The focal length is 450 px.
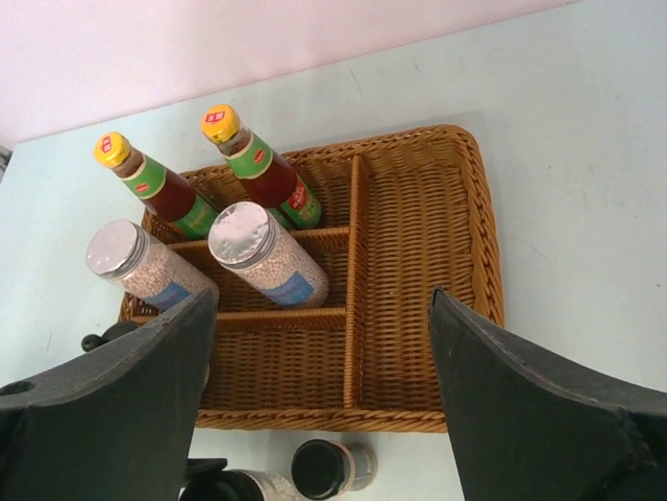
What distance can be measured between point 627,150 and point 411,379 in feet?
1.03

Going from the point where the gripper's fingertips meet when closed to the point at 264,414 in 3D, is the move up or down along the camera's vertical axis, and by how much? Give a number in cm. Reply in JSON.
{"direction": "down", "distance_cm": 12.9}

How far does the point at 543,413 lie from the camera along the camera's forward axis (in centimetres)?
7.4

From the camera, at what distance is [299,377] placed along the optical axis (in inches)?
18.17

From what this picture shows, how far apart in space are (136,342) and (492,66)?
564 mm

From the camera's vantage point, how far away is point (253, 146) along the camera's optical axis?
39.6 cm

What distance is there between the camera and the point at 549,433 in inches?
2.84

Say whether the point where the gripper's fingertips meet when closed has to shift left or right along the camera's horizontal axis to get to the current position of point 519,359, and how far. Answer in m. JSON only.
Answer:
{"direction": "right", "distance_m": 0.042}

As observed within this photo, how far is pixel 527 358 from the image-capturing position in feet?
0.30

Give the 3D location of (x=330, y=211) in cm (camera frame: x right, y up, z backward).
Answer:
(-0.3, 4.6, -52.8)

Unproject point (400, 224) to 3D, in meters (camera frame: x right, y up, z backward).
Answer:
(0.073, 0.028, -0.491)

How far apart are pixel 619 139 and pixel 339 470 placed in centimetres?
41.6

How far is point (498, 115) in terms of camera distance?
516 mm

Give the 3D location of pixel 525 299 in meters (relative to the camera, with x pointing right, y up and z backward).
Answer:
(0.180, -0.046, -0.424)

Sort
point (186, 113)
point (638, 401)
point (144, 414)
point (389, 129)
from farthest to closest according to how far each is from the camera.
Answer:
point (186, 113) → point (389, 129) → point (144, 414) → point (638, 401)

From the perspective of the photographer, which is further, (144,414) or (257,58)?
(257,58)

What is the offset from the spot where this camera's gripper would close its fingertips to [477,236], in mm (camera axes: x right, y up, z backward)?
(132, 29, -252)

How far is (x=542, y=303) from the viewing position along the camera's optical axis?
41.8 centimetres

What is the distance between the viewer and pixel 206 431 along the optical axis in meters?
0.48

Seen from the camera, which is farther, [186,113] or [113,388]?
[186,113]

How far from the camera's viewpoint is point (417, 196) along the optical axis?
0.50 m

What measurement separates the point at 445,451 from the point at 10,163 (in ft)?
2.91

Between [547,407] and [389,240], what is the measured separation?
416mm

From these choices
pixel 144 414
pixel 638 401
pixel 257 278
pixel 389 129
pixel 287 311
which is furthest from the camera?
pixel 389 129

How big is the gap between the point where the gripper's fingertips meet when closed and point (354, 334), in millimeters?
268

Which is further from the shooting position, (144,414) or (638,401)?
(144,414)

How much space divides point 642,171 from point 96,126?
80.3 cm
